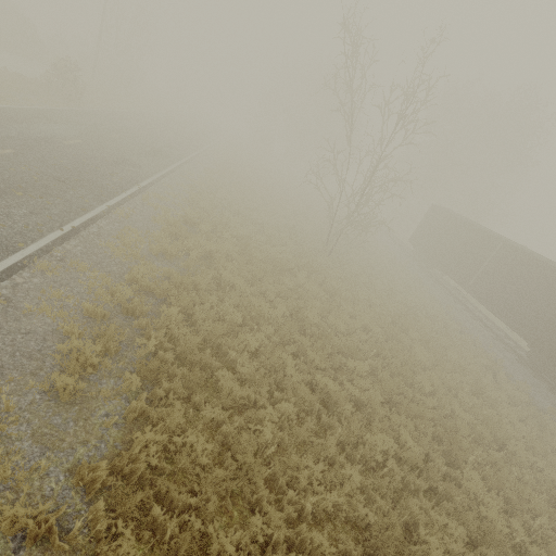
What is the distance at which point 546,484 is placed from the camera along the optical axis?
9.46 metres

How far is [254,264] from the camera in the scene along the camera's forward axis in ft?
44.5

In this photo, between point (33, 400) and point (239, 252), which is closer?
point (33, 400)

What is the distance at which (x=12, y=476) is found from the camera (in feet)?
14.4

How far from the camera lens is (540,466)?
10.1m

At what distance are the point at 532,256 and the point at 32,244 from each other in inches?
857

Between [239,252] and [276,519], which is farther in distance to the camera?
[239,252]

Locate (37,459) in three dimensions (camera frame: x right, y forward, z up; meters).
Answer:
(-3.22, 4.68, -2.44)

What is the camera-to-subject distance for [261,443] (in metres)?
6.51

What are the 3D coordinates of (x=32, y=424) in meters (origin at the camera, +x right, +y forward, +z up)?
(-3.54, 5.04, -2.10)

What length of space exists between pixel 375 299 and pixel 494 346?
7788 mm

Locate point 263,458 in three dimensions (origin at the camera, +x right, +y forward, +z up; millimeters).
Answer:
(-275, 6520, -3406)

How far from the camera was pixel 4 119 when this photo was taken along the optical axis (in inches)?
577

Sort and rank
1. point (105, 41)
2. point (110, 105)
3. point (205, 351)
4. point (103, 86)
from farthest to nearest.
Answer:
point (105, 41)
point (103, 86)
point (110, 105)
point (205, 351)

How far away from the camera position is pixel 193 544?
4.43m

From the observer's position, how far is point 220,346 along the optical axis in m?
8.56

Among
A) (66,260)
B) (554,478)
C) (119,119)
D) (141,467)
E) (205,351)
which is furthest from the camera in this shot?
(119,119)

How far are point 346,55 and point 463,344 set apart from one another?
50.0 feet

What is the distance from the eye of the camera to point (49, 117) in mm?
17920

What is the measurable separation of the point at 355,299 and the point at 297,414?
844 cm

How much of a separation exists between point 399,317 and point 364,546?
1075 cm

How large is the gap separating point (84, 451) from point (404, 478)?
6.37 meters

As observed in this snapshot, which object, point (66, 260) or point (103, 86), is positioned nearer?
point (66, 260)
